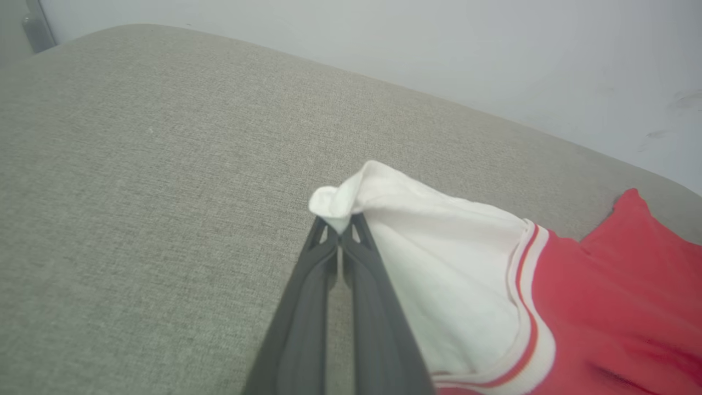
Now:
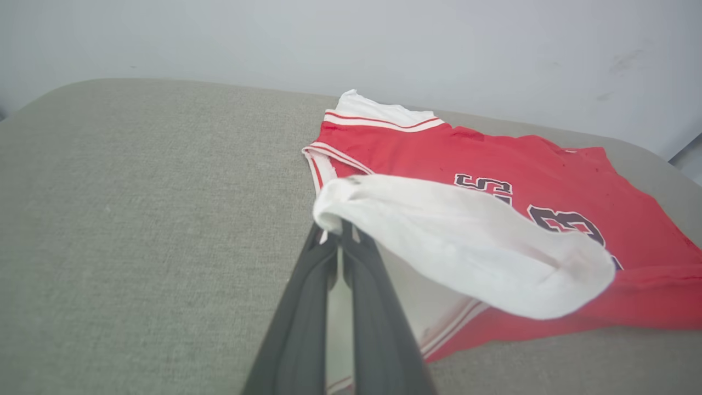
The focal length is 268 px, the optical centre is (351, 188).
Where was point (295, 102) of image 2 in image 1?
[342, 76]
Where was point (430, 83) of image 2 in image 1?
[476, 87]
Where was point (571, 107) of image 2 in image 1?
[617, 139]
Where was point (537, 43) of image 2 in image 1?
[594, 64]
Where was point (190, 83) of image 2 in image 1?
[243, 41]
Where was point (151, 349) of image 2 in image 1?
[171, 264]
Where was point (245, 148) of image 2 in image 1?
[290, 105]
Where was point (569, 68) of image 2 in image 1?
[622, 96]
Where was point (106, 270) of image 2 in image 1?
[140, 183]
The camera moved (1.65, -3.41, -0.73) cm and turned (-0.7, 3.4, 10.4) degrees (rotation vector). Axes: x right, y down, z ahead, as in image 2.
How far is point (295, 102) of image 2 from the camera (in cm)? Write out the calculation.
Same point in image 1: (342, 76)
Lens distortion: small
Corrected for the turn = (342, 76) rotated by (0.7, -3.4, -10.4) degrees = (305, 76)
Parallax in y = 76 - 102 = -26 px
Pixels from centre = 76 - 188 = -112 px
Depth = (focal length × move down - pixels from centre × move ahead) / parallax = (268 × (-3.41) - (-112) × (-0.73)) / (-26) = (-913.88 - 81.76) / (-26) = -995.64 / (-26) = 38.3 cm
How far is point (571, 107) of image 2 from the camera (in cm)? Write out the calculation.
Same point in image 1: (617, 139)
Lens distortion: too large to triangulate
Depth ≈ 68.9 cm
